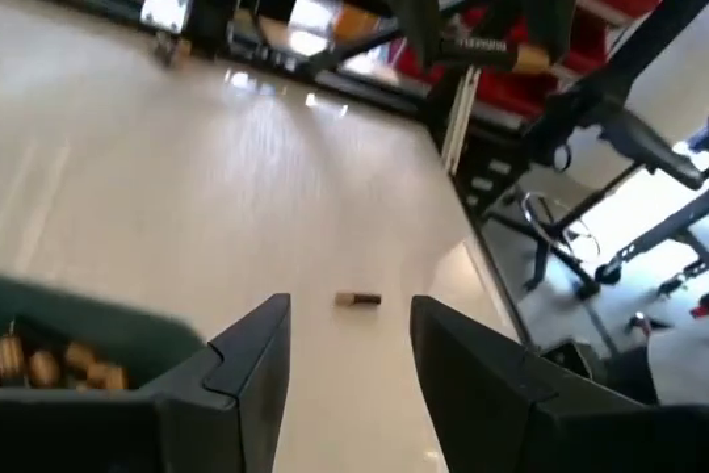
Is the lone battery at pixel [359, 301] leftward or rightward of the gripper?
right
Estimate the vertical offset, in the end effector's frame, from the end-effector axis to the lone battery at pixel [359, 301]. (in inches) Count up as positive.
-5.1
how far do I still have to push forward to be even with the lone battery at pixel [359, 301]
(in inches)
9.9
